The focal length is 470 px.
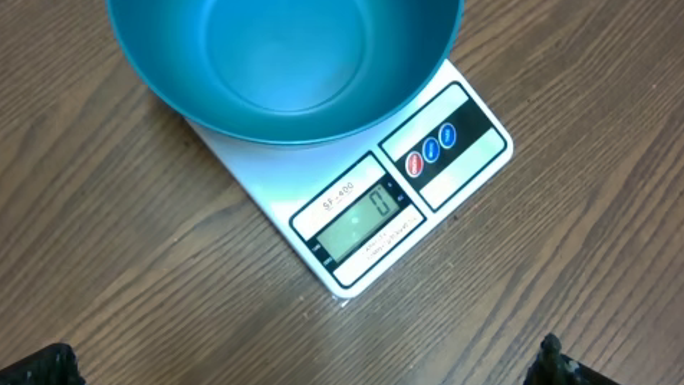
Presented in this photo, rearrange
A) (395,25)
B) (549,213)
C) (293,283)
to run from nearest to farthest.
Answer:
1. (395,25)
2. (293,283)
3. (549,213)

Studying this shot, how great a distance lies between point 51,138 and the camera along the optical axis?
0.291 m

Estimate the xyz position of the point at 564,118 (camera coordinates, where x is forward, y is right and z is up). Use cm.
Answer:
(33.2, 15.2, 5.1)

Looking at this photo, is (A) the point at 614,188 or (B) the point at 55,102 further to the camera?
(A) the point at 614,188

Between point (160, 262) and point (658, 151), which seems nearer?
point (160, 262)

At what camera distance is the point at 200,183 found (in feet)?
0.971

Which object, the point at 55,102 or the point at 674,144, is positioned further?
the point at 674,144

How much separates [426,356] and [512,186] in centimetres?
12.6

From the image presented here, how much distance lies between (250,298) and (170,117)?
0.129m

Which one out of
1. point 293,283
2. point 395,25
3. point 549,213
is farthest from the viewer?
point 549,213

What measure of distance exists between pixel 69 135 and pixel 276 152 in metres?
0.138

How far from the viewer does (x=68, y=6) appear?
308 mm

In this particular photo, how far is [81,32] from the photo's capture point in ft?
1.003

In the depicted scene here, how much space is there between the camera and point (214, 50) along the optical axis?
269 mm

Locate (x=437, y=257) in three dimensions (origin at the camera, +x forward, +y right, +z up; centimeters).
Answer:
(30.5, 6.1, -4.2)

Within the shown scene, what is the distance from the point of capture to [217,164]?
0.299m

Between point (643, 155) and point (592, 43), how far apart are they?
8.6 cm

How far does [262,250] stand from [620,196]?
243 mm

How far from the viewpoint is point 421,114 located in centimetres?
29.8

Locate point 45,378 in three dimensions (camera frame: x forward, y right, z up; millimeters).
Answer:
(79, -54, -34)

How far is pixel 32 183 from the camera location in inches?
11.20

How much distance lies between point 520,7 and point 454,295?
0.209 meters

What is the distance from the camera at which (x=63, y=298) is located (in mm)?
274
